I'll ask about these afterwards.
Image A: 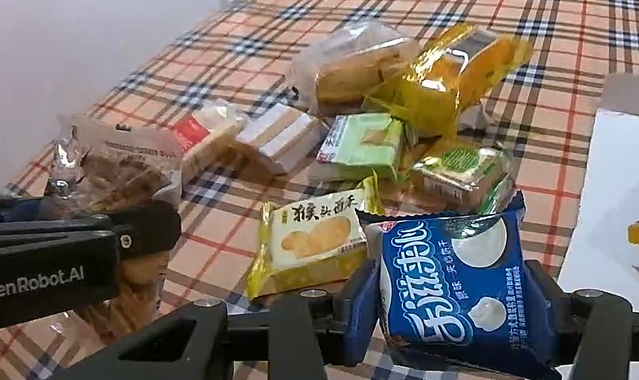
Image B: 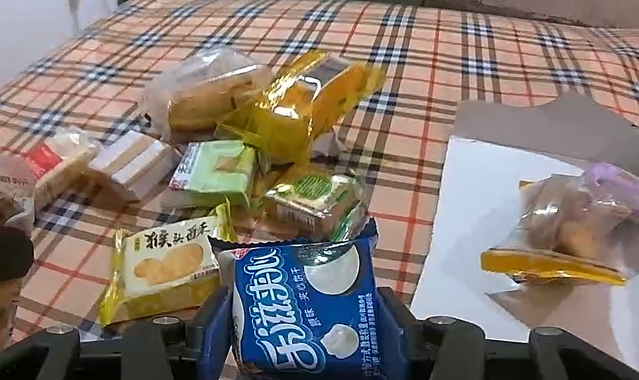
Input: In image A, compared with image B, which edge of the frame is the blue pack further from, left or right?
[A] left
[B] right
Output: A
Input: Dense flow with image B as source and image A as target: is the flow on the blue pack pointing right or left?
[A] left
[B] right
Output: B
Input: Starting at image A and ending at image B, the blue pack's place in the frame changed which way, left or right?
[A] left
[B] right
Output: A
